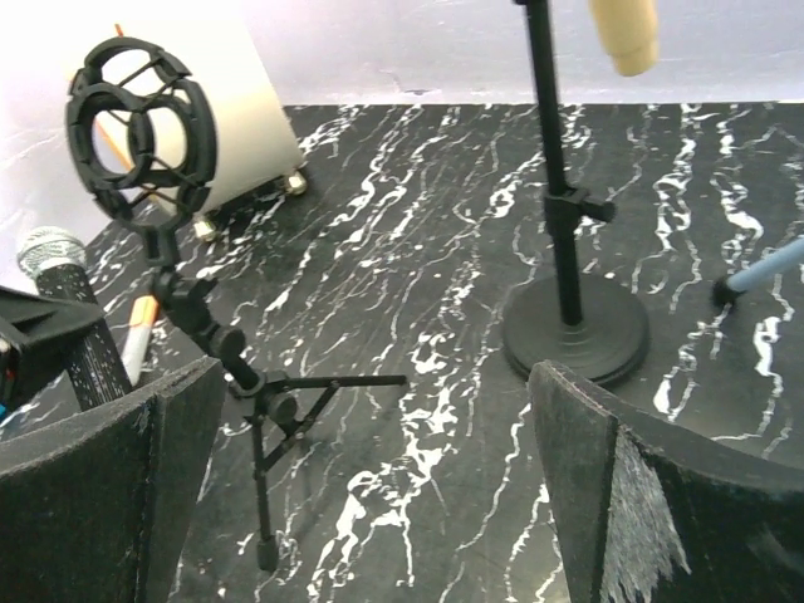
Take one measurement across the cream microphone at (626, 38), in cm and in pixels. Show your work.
Real span ≈ 3.2 cm
Opposite edges: (599, 38), (657, 38)
Apparent span = 657 − 599 = 58 px
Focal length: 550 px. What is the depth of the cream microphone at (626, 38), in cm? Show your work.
Depth = focal length × real span ÷ apparent span = 550 × 3.2 ÷ 58 = 30.3 cm
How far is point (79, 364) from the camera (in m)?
0.427
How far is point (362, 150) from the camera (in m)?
0.710
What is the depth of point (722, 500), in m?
0.063
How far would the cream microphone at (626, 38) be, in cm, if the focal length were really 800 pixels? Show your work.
Depth = focal length × real span ÷ apparent span = 800 × 3.2 ÷ 58 = 44.1 cm
